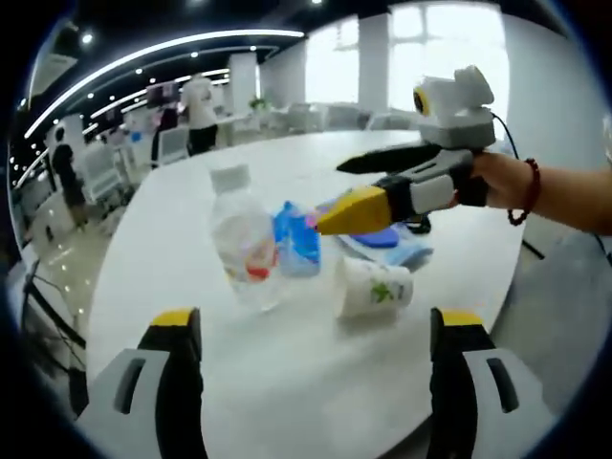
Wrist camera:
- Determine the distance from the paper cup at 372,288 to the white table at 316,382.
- 0.113 m.
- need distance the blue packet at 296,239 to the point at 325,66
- 4.198 m.
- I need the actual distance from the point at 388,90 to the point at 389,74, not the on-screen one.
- 0.260 m.
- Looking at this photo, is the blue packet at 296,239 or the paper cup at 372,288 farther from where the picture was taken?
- The blue packet.
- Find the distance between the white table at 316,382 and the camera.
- 0.157 m.
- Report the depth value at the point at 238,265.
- 0.174 m.
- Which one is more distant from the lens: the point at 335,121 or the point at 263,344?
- The point at 335,121.
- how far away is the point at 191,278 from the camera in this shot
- 0.261 m.
